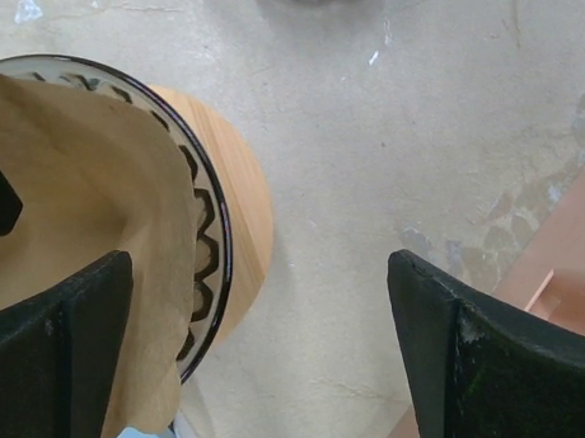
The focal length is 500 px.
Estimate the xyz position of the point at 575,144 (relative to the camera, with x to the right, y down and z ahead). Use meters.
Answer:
(0.171, -0.046, 0.310)

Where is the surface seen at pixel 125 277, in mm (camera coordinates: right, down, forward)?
(-48, 17, 140)

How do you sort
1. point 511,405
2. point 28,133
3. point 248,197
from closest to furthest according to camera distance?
point 511,405 → point 28,133 → point 248,197

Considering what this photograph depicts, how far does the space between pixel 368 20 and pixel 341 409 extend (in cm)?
23.4

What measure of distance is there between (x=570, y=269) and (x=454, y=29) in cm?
15.6

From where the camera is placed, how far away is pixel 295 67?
0.990 ft

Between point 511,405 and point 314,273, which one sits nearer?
point 511,405

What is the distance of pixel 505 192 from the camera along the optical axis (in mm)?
307

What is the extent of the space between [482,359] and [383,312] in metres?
0.215

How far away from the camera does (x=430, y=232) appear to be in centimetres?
30.4

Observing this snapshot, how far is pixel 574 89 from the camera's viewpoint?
1.018ft

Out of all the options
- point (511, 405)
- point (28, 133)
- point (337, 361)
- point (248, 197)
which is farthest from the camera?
point (337, 361)

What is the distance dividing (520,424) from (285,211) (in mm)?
228

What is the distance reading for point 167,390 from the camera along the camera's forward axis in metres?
0.124

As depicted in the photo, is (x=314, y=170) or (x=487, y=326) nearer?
(x=487, y=326)

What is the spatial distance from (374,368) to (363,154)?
0.128 meters

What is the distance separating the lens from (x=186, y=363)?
136 millimetres

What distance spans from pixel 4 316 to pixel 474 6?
0.312 meters

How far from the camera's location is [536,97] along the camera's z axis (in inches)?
12.16

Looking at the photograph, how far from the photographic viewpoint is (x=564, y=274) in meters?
0.255

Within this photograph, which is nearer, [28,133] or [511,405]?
[511,405]

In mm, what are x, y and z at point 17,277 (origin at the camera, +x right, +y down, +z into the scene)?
(-94, 20, 164)

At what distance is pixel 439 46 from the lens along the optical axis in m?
0.307
